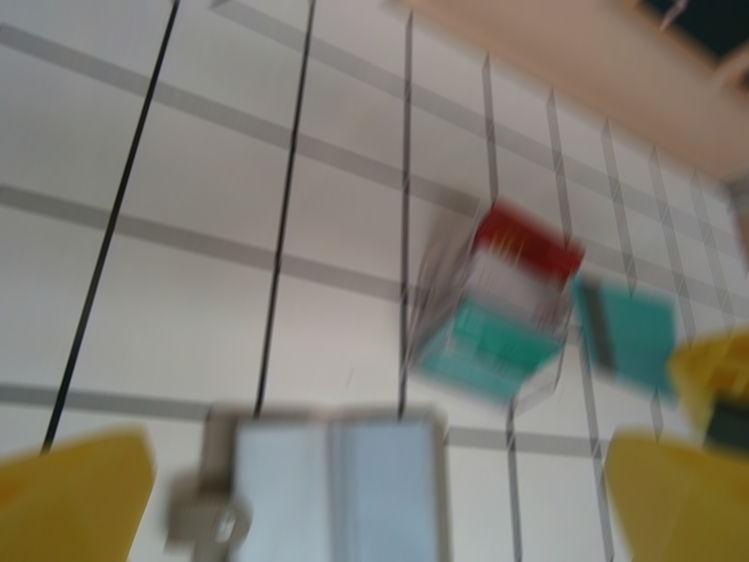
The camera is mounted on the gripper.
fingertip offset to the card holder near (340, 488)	left: 1 inch, down: 6 inches, forward: 5 inches
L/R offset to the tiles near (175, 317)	left: 5 inches
